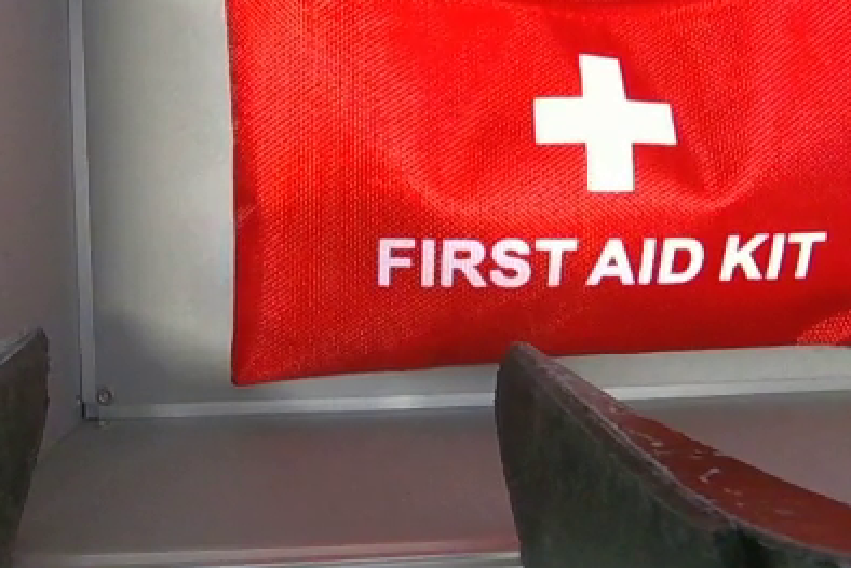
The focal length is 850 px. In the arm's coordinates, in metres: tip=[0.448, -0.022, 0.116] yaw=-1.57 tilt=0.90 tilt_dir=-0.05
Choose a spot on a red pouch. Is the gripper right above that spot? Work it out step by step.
Red pouch: pixel (592, 126)
Where the gripper would land: (266, 331)
Gap right in the image ≈ 0.082 m
Gap up in the image ≈ 0.052 m
Image right, in the arm's axes = (cos(yaw), sin(yaw)) = (cos(-1.57), sin(-1.57)) = (0.001, -1.000)
Image up, in the arm's axes = (-sin(yaw), cos(yaw)) = (1.000, 0.001)
Move = gap right × image right + gap up × image up = 0.082 × (0.001, -1.000) + 0.052 × (1.000, 0.001) = (0.052, -0.082) m
Target = tip + move = (0.448, -0.022) + (0.052, -0.082) = (0.500, -0.104) m
Length of the move = √(0.052² + (-0.082)²) = 0.097 m
Lined up (within 0.02 m)? 0.097 ≥ 0.02, so no
